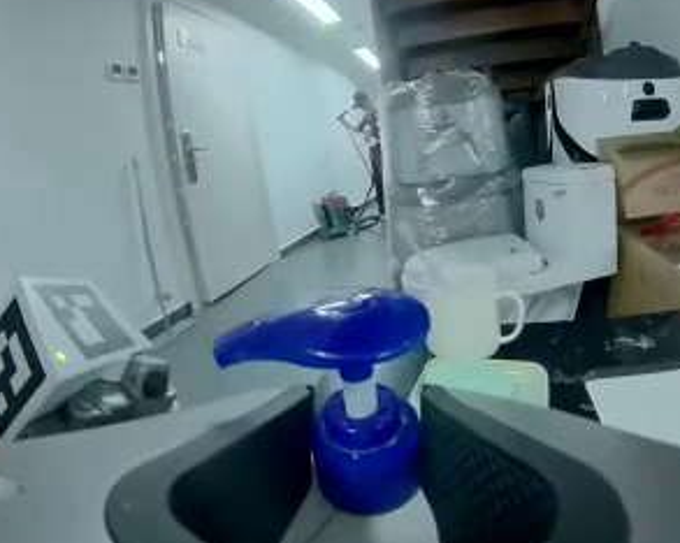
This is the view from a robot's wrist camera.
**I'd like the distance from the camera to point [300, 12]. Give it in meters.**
3.177 m.

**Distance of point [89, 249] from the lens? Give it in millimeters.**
1522 mm.

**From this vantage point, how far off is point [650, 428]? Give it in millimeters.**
224 mm.

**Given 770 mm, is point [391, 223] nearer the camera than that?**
No.

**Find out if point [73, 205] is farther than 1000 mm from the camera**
Yes.

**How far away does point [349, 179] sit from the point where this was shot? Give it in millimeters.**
4557 mm.

